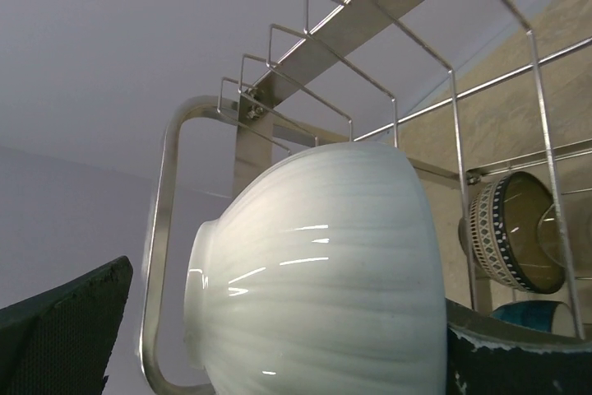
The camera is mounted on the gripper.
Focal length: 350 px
Euclidean distance, fingertips → the white bowl at 316,304? Round it. Write numbers in words.
=> Seven centimetres.
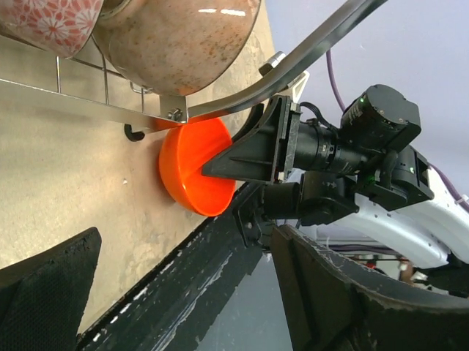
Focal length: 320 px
Euclidean distance, fingertips → the orange bowl at 195,142? Round it. Write numbers in words.
=> Twenty-one centimetres.
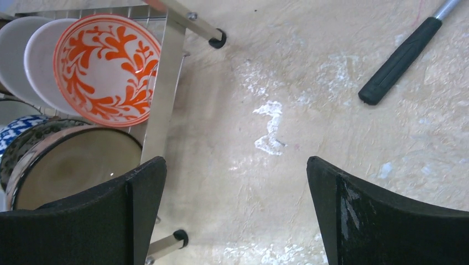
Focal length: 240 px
Euclidean distance, fingertips → the chrome rack leg at 173,242? Round it. Write numbers in words.
=> Twenty centimetres.
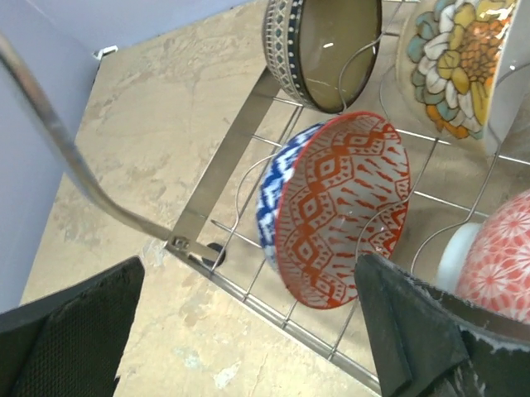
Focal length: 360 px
Euclidean distance, fingertips → the red-patterned bowl at 347,184? Round it. Write numbers in words.
=> Ten centimetres.
